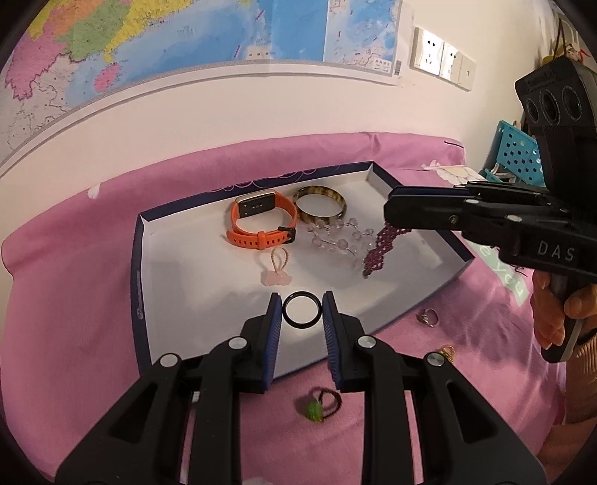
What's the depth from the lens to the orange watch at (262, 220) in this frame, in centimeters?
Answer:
~23.5 centimetres
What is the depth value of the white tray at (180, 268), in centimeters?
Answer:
~18.6 centimetres
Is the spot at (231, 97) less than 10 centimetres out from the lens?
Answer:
No
